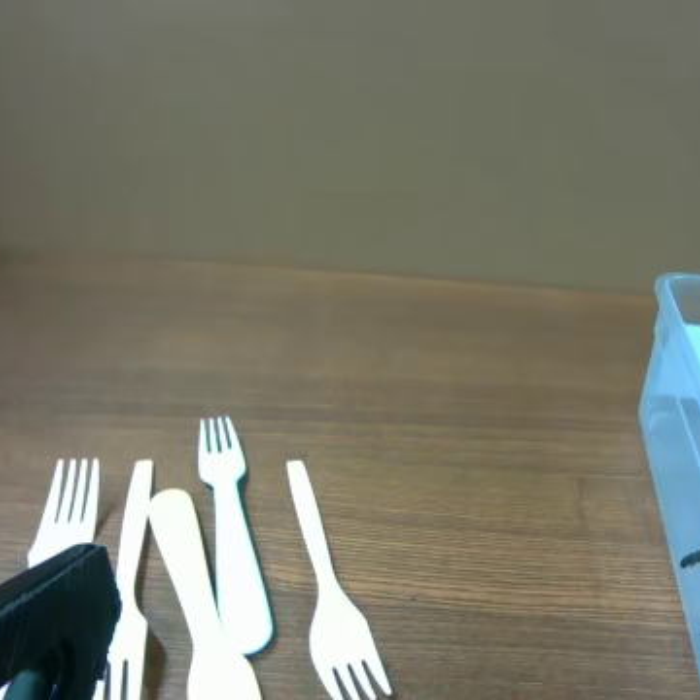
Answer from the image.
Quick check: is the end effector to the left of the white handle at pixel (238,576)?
no
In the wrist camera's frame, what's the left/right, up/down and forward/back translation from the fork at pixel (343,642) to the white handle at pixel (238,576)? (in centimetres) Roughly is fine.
5 centimeters to the left, 2 centimeters up and 2 centimeters forward
